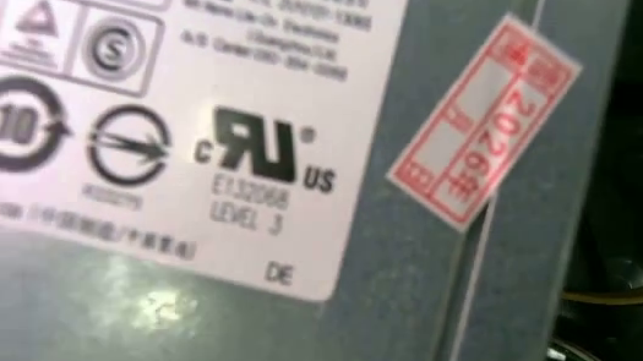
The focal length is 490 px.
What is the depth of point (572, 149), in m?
0.035
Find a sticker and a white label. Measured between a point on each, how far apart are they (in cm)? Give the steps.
Sticker: at (497, 104), depth ~ 3.5 cm
White label: at (196, 58), depth ~ 3.5 cm
Offset in the image plane ~ 2.2 cm
Depth offset = 3.5 - 3.5 = 0.0 cm
Straight-line distance = sqrt(offset in the image plane**2 + depth offset**2) = sqrt(2.2**2 + 0.0**2) = 2.2 cm
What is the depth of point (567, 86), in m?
0.036
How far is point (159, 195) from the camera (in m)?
0.035
